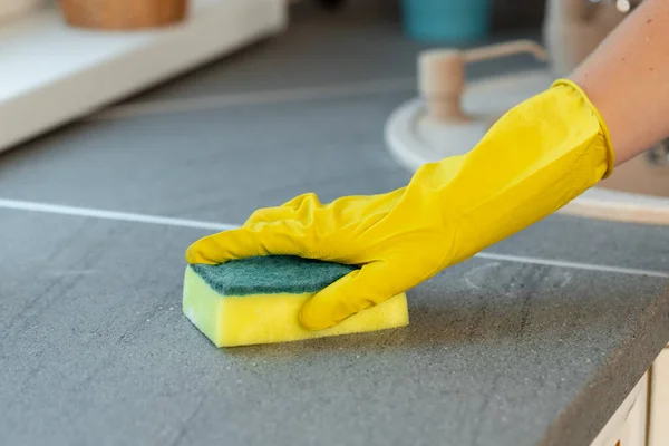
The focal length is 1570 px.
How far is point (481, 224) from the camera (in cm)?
88.2
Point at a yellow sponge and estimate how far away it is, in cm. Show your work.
Pixel: (272, 300)
Opposite edges: (183, 296), (406, 307)
Span in the image = √((406 - 183)² + (307 - 296)²) = 223 px
Physical span ≈ 12.3 cm
Depth = focal length × physical span / span in the image = 1570 × 12.3 / 223 = 86.6 cm
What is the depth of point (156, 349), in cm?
86.7
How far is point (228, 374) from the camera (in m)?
0.84
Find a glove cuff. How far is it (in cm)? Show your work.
Pixel: (598, 117)
Opposite edges: (570, 79), (614, 166)
Span in the image = √((614 - 570)² + (166 - 79)²) = 97 px
Physical span ≈ 5.6 cm
Depth = focal length × physical span / span in the image = 1570 × 5.6 / 97 = 90.6 cm
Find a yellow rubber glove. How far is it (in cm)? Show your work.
Pixel: (434, 207)
Opposite edges: (190, 261), (608, 137)
Span in the image = √((608 - 190)² + (261 - 137)²) = 436 px
Physical span ≈ 24.6 cm
Depth = focal length × physical span / span in the image = 1570 × 24.6 / 436 = 88.6 cm
